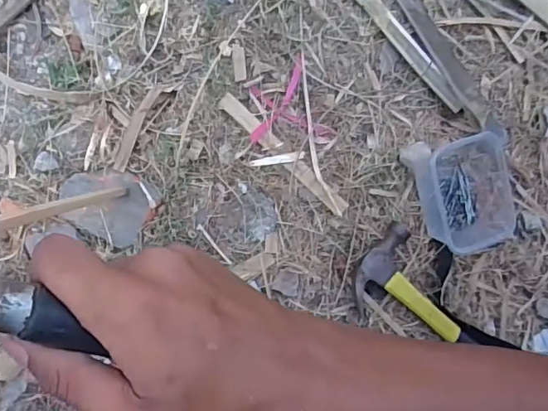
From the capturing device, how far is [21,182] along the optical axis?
506mm

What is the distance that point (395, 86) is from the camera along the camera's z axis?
53.1 cm

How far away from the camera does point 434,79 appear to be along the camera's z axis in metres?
0.529

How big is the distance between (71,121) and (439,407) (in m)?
0.436

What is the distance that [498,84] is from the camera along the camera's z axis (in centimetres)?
54.2

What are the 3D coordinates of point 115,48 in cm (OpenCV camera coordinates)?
(-16.5, -16.4, 51.3)

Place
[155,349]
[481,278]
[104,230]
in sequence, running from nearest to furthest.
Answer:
[155,349] → [104,230] → [481,278]

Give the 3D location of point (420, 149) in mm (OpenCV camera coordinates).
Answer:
(148, -57, 517)

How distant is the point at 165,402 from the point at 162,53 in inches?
16.15

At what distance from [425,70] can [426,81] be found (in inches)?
0.50

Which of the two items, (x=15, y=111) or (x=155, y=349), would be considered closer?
(x=155, y=349)

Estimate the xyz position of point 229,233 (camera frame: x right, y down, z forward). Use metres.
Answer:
(-0.047, 0.029, 0.518)

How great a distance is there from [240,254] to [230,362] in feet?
1.045

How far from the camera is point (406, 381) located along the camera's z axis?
0.229m

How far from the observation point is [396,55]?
0.532 m

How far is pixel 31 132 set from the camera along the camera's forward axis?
0.506 m

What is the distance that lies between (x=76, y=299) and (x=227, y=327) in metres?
0.061

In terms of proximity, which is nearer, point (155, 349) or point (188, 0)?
point (155, 349)

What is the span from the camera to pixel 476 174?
538 millimetres

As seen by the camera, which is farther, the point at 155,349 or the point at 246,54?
the point at 246,54

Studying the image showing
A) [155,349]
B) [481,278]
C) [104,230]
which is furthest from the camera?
[481,278]

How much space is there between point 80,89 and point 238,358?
1.301 feet

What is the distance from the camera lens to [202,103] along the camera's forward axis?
0.515m
